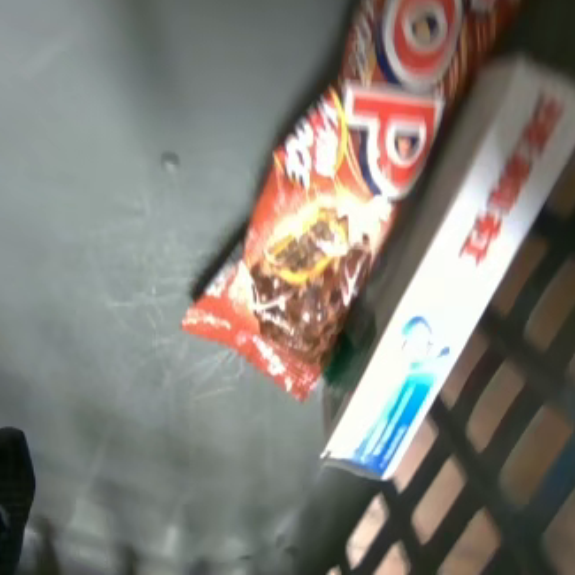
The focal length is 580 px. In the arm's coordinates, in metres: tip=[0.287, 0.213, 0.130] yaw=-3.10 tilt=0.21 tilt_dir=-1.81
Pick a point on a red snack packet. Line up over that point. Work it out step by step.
Red snack packet: pixel (329, 204)
Where the gripper would land: (286, 282)
Offset right in the picture ≈ 0.014 m
Offset up in the picture ≈ 0.025 m
Picture right, in the arm's axes = (cos(yaw), sin(yaw)) = (cos(-3.10), sin(-3.10)) = (-0.999, -0.042)
Picture up, in the arm's axes = (-sin(yaw), cos(yaw)) = (0.042, -0.999)
Move = offset right * picture right + offset up * picture up = 0.014 * (-0.999, -0.042) + 0.025 * (0.042, -0.999) = (-0.013, -0.026) m
New position = tip + move = (0.287, 0.213) + (-0.013, -0.026) = (0.274, 0.187) m
Length of the move = sqrt((-0.013)^2 + (-0.026)^2) = 0.029 m
Lined up before the move (within 0.02 m)? 0.029 >= 0.02, so no
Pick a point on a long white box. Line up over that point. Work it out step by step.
Long white box: pixel (471, 257)
Where the gripper would land: (286, 282)
Offset right in the picture ≈ 0.050 m
Offset up in the picture ≈ 0.017 m
Picture right, in the arm's axes = (cos(yaw), sin(yaw)) = (cos(-3.10), sin(-3.10)) = (-0.999, -0.042)
Picture up, in the arm's axes = (-sin(yaw), cos(yaw)) = (0.042, -0.999)
Move = offset right * picture right + offset up * picture up = 0.050 * (-0.999, -0.042) + 0.017 * (0.042, -0.999) = (-0.049, -0.019) m
New position = tip + move = (0.287, 0.213) + (-0.049, -0.019) = (0.238, 0.194) m
Length of the move = sqrt((-0.049)^2 + (-0.019)^2) = 0.053 m
Lined up before the move (within 0.02 m)? 0.053 >= 0.02, so no
